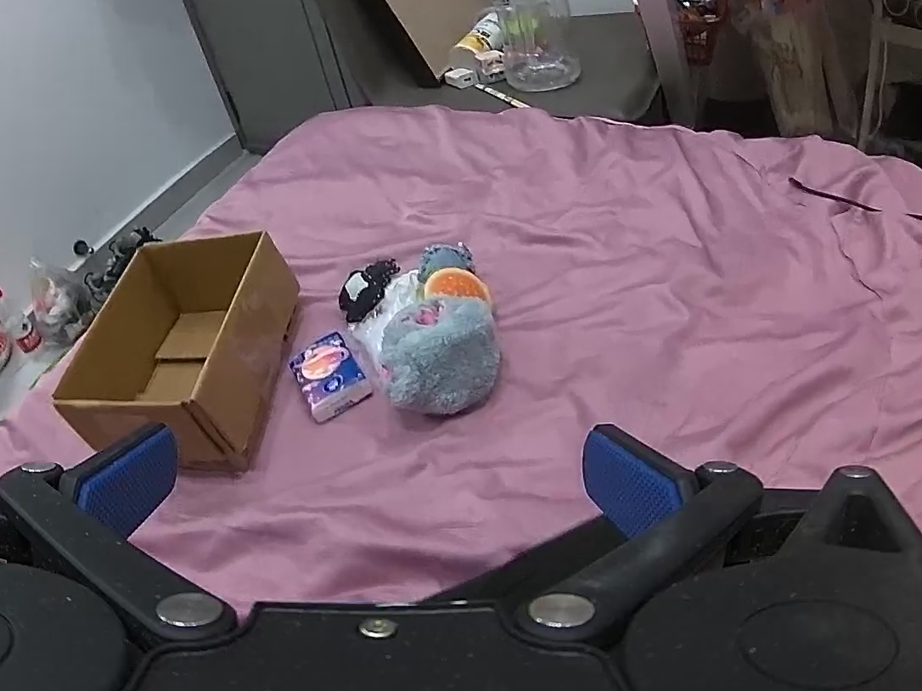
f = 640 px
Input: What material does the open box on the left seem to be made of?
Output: Brown cardboard
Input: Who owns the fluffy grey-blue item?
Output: The photo can't tell me who owns it.
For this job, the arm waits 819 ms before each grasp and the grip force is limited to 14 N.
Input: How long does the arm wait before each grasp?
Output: 819 ms
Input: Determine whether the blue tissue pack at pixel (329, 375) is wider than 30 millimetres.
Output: yep
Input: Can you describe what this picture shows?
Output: A gripper with blue pads faces a pink cloth holding an open box, a purple-blue packet and a small pile of items including a fluffy grey-blue one.
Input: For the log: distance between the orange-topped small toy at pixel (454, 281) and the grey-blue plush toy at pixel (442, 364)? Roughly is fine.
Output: 96 millimetres
